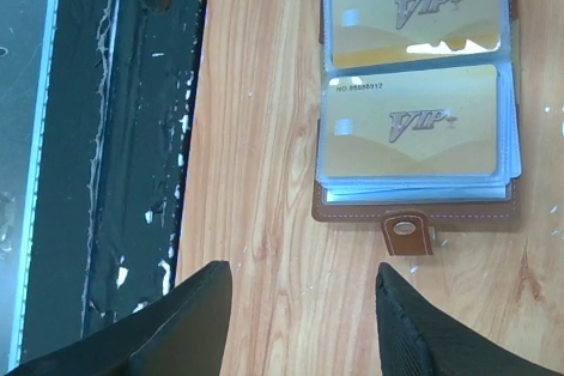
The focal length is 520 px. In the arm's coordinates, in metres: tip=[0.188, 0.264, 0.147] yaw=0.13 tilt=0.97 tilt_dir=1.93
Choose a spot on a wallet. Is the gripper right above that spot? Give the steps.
Wallet: at (417, 151)
Spot straight below the gripper: (386, 260)
Gap right in the picture ≈ 0.020 m
Gap up in the picture ≈ 0.054 m
Picture right, in the arm's axes = (cos(yaw), sin(yaw)) = (cos(0.13), sin(0.13)) = (0.992, 0.130)
Picture up, in the arm's axes = (-sin(yaw), cos(yaw)) = (-0.130, 0.992)
Move = gap right · picture right + gap up · picture up = 0.020 · (0.992, 0.130) + 0.054 · (-0.130, 0.992) = (0.013, 0.056) m
Target = tip + move = (0.188, 0.264) + (0.013, 0.056) = (0.201, 0.320) m
Distance to move = √(0.013² + 0.056²) = 0.057 m
Lined up (within 0.02 m)? 0.057 ≥ 0.02, so no
